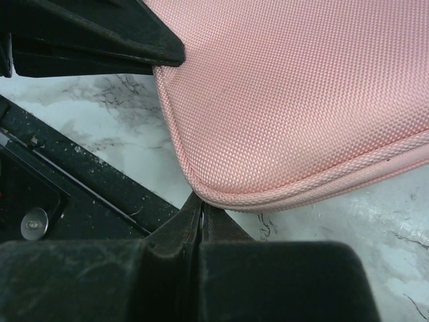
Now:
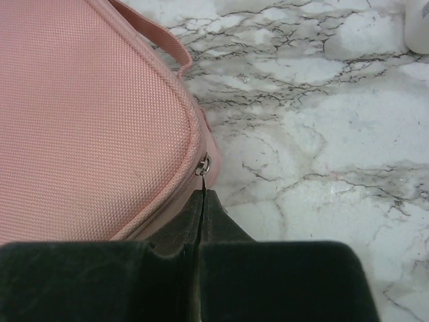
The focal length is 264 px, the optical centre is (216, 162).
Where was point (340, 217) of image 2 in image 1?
out of view
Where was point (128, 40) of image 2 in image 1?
out of view
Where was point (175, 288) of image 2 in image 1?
on the gripper
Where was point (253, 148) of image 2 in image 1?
out of view
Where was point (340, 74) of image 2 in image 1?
out of view
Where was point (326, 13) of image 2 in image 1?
out of view
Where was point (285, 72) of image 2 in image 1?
out of view
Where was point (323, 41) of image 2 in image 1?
out of view
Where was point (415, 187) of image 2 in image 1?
out of view
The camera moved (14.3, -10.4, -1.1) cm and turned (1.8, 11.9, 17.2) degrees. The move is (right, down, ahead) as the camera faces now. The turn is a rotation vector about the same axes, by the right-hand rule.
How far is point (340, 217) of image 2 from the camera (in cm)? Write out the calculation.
Match in image 1: out of view, so can't triangulate
Depth ≈ 20.1 cm
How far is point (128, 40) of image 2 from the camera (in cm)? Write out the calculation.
Match in image 1: out of view, so can't triangulate
Depth ≈ 14.9 cm
